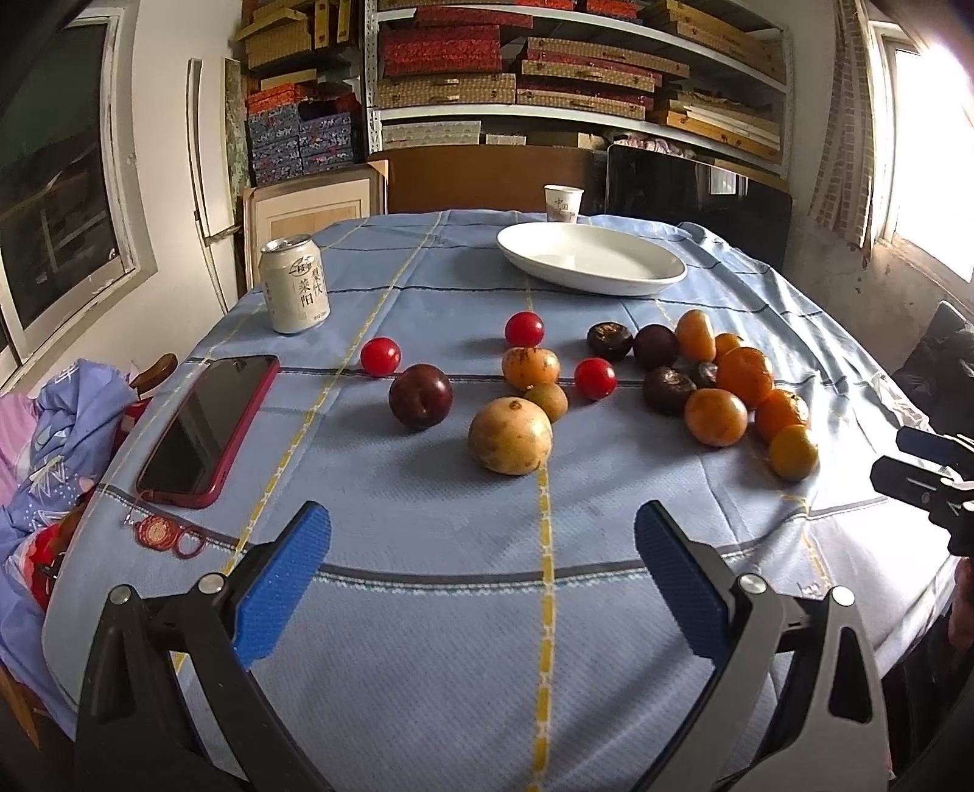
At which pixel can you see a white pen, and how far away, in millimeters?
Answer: This photo doesn't show any white pen.
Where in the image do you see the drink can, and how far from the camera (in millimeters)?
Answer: (294, 284), 305 mm
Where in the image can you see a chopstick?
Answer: I can't answer that: there isn't a chopstick in the photo.
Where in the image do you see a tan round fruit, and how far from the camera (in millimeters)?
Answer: (510, 434), 190 mm
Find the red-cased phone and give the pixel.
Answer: (210, 421)
